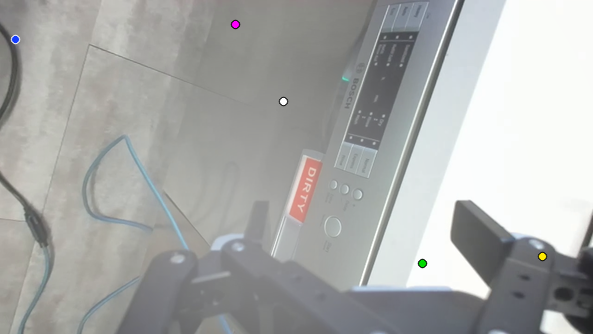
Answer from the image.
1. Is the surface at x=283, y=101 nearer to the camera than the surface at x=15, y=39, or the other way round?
The surface at x=283, y=101.
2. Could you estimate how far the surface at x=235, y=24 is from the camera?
0.741 metres.
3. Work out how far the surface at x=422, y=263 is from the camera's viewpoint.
0.287 metres.
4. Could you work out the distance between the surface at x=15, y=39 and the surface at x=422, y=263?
0.899 metres.
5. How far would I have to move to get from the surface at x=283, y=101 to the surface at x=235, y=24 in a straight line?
0.327 metres.
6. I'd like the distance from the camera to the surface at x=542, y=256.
0.108 metres.
